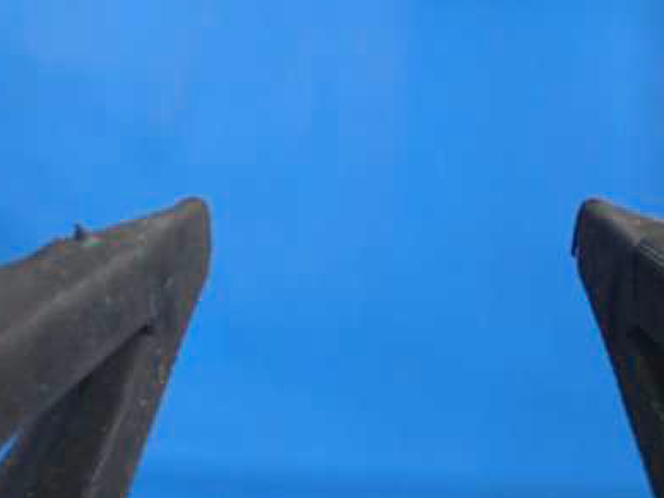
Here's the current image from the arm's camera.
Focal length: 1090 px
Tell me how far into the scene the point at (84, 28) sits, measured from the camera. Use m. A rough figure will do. Roughly 0.47m from the viewpoint.
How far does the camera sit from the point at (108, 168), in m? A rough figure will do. Around 0.43m.
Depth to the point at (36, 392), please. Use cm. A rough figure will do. The camera is 11cm from the point at (36, 392).
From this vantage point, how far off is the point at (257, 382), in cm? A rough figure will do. It's 38cm away.
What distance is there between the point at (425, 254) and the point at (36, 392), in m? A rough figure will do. They're about 0.30m apart.
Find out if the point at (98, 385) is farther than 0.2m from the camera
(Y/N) N.
